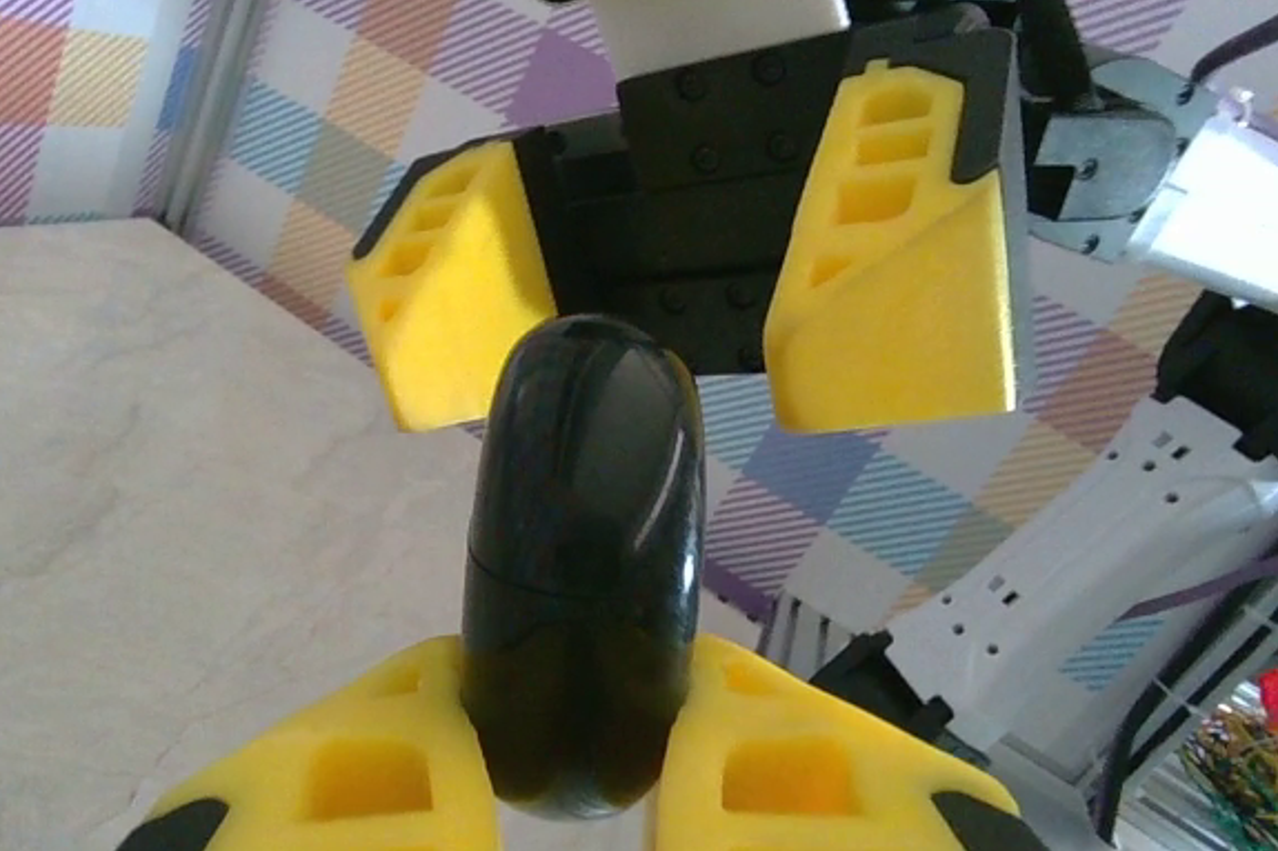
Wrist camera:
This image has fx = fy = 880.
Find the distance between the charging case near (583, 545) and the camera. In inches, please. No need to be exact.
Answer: 3
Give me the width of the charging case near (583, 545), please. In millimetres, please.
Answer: 20
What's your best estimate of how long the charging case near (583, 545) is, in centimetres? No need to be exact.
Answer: 4
